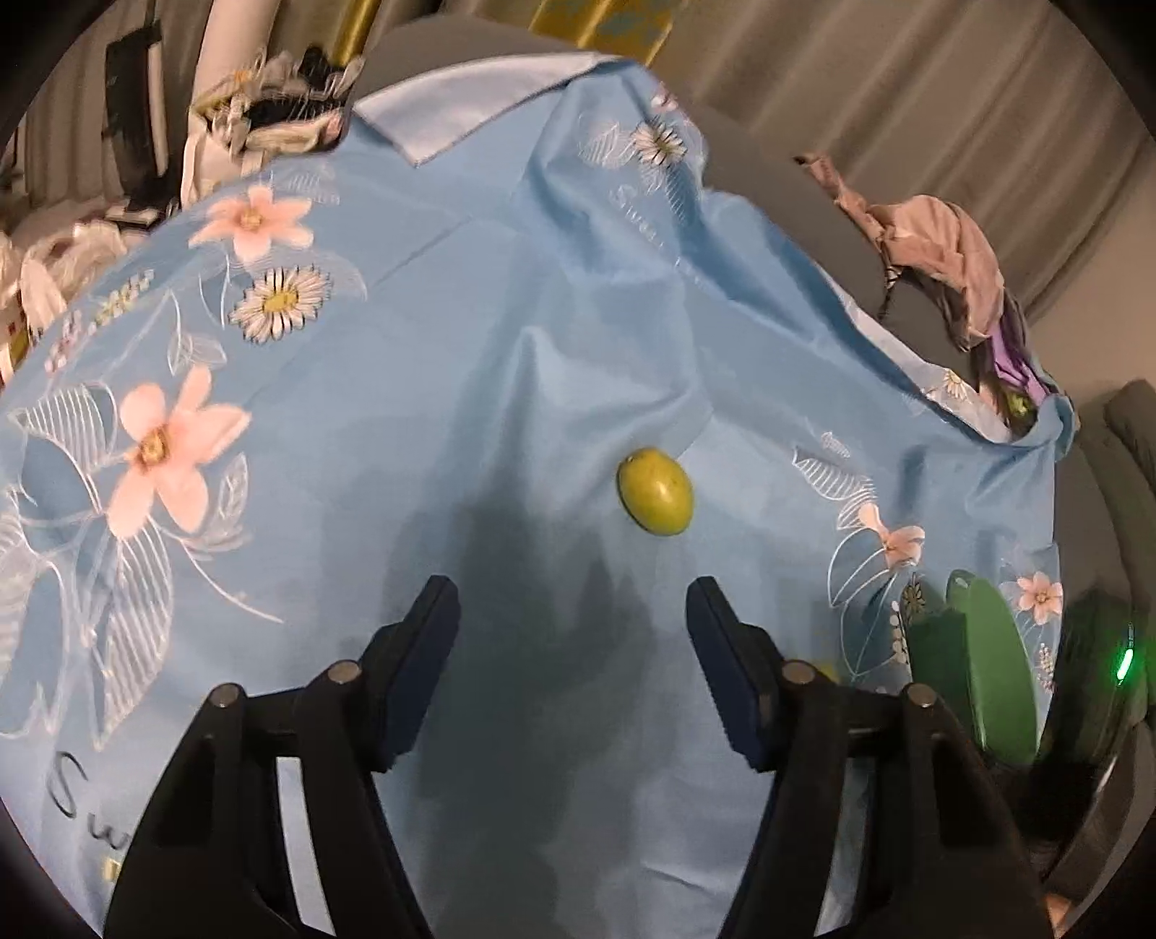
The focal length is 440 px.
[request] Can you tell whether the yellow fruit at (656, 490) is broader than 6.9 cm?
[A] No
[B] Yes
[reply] [A] No
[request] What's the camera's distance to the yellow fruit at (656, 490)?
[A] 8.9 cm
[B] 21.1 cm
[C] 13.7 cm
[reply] [B] 21.1 cm
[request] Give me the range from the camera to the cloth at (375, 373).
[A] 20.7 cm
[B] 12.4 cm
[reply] [A] 20.7 cm
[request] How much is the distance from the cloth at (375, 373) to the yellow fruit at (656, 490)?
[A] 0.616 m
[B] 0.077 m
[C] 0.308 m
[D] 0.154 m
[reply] [D] 0.154 m
